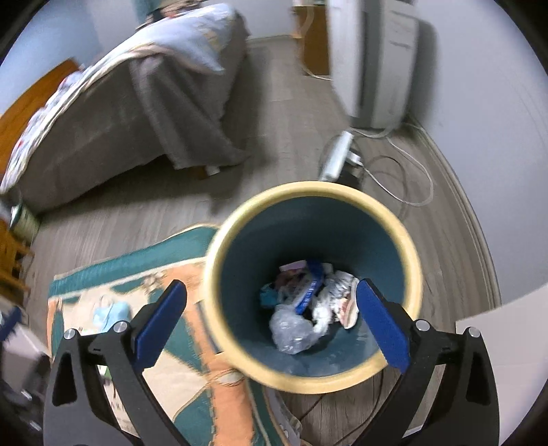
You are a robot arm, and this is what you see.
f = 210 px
The camera depth at the white appliance at (370, 58) is 475 millimeters.
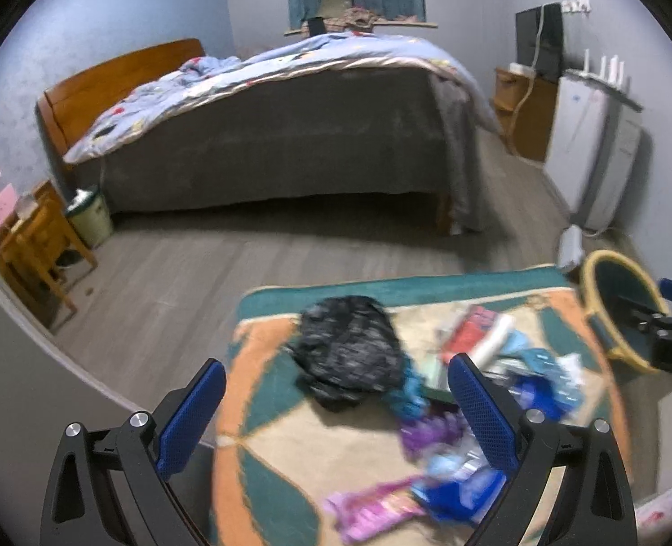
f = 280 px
The camera depth at the spot at pixel (184, 331) is 649 millimeters.
